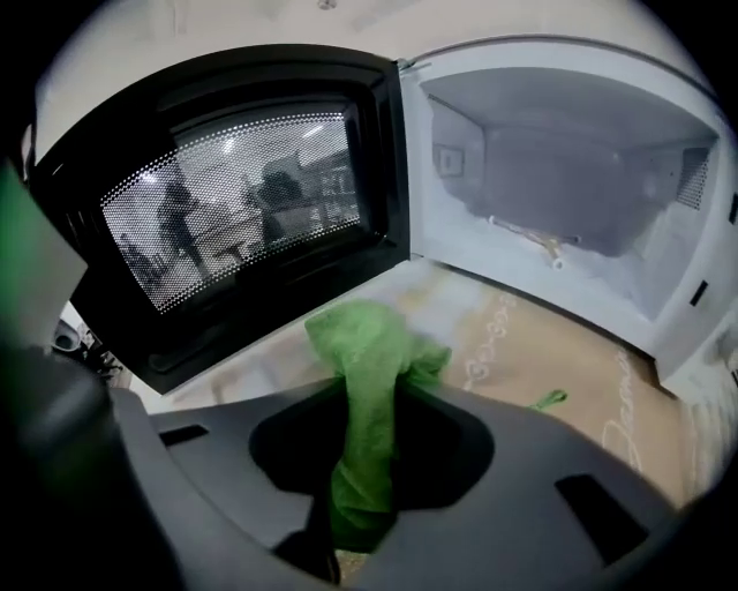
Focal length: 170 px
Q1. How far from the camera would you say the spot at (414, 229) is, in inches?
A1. Its depth is about 8.2 in.

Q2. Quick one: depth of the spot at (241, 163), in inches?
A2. About 3.8 in from the camera.

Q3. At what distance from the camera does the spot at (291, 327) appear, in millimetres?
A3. Estimated at 183 mm.

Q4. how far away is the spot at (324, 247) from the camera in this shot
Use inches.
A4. It's about 6.6 in away.

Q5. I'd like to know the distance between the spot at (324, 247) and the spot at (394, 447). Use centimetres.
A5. roughly 17.4 cm

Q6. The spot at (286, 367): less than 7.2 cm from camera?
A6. no

